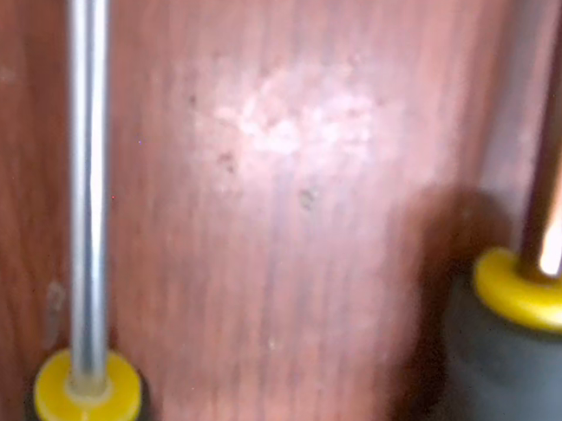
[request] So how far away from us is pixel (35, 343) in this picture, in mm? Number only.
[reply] 85
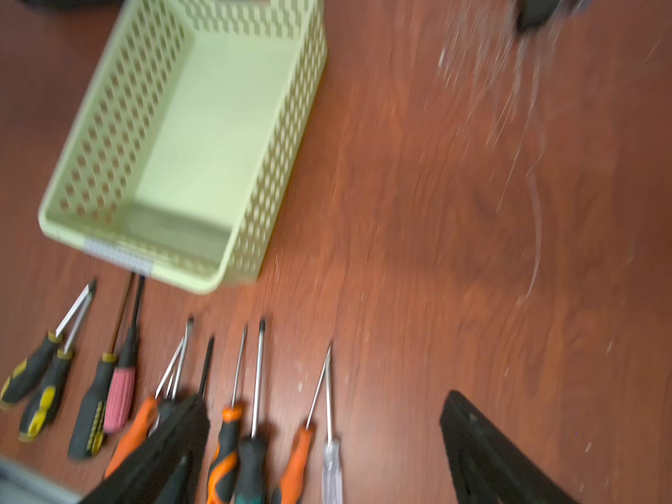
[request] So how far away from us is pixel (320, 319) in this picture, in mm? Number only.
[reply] 288
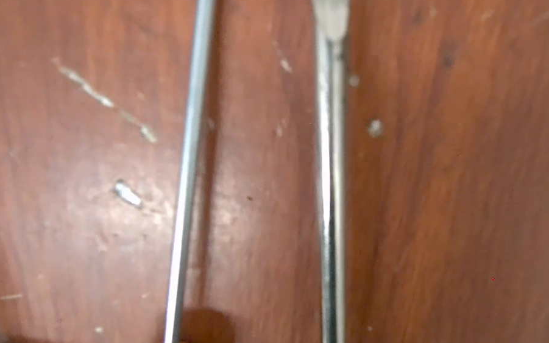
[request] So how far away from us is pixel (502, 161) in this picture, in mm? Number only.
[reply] 62
